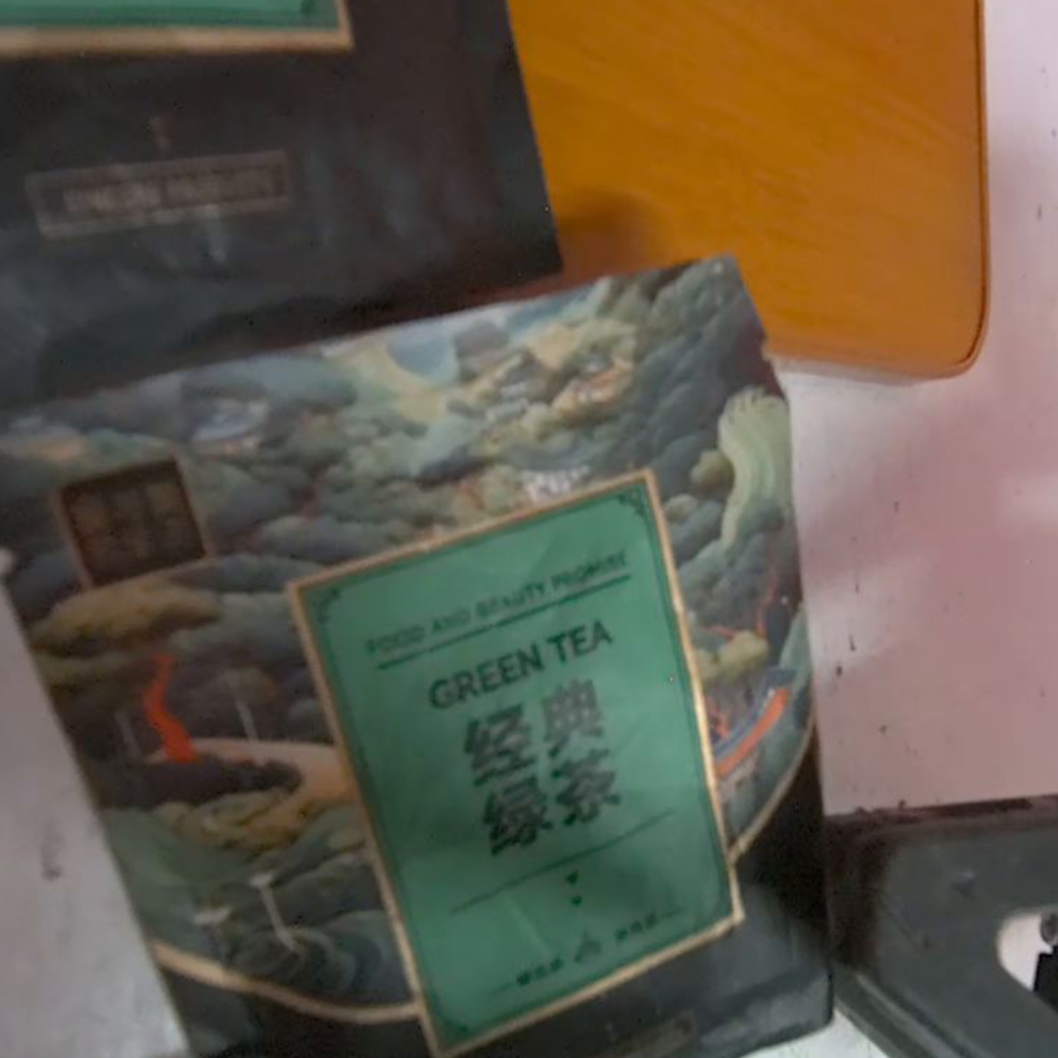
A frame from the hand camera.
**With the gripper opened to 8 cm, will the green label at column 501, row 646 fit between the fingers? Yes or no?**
Yes

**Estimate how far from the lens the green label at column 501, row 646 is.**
Close to 3.6 in.

